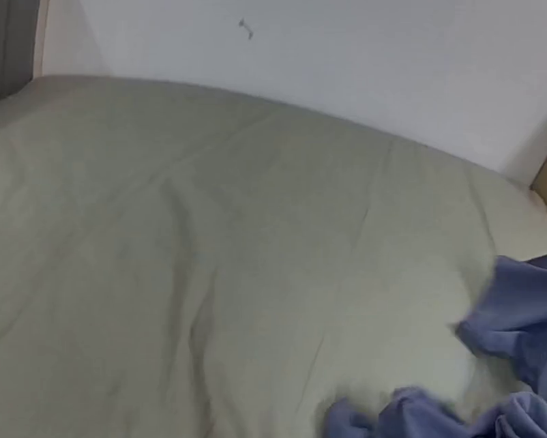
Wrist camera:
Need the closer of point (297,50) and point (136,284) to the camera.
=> Comparing point (297,50) and point (136,284), the smaller distance from the camera belongs to point (136,284).
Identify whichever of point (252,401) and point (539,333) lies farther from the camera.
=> Depth comparison of point (252,401) and point (539,333): the farther is point (539,333).
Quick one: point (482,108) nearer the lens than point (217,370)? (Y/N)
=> N
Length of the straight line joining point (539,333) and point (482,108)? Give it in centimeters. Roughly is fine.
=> Point (539,333) and point (482,108) are 83 centimeters apart.
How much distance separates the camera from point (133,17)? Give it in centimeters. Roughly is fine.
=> The distance from the camera to point (133,17) is 94 centimeters.
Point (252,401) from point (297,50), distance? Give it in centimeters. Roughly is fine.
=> The 3D distance between point (252,401) and point (297,50) comes to 90 centimeters.
